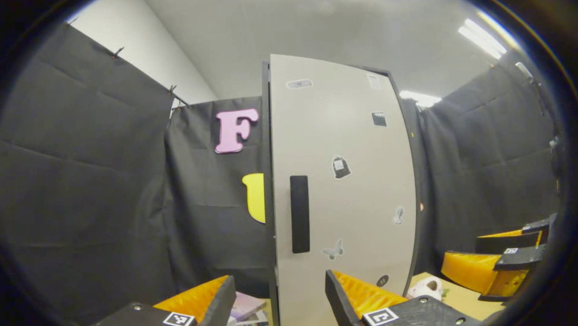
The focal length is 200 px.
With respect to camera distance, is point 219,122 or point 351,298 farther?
point 219,122

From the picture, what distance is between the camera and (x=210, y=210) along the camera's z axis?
941 mm

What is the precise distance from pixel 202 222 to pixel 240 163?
432 millimetres

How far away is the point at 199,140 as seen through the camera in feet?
3.630

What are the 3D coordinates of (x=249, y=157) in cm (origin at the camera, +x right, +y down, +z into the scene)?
(-23.0, -3.6, 111.7)

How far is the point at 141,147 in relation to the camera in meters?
0.847

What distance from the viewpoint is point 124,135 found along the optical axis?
72.3 centimetres

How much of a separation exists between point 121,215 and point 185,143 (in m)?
0.641

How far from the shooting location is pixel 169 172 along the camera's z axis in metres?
1.009

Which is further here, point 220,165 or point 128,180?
point 220,165

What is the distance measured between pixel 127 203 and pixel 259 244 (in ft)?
2.317

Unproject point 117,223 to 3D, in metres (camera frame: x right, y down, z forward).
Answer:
(-0.731, 0.281, 0.544)

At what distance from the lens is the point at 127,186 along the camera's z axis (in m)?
0.683

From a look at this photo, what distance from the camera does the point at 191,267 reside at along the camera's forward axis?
78.9cm

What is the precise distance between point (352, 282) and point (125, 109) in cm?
123.2

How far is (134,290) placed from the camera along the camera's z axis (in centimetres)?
42.8

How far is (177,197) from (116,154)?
0.456 meters

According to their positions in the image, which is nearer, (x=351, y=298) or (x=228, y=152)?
(x=351, y=298)

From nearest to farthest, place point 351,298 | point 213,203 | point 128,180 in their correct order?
point 351,298 < point 128,180 < point 213,203

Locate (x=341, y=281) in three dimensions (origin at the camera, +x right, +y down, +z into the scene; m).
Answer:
(0.040, 0.096, 0.112)

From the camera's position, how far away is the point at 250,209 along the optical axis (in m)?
0.994

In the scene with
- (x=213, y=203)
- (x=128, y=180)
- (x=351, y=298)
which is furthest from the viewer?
(x=213, y=203)

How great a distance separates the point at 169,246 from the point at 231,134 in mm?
857
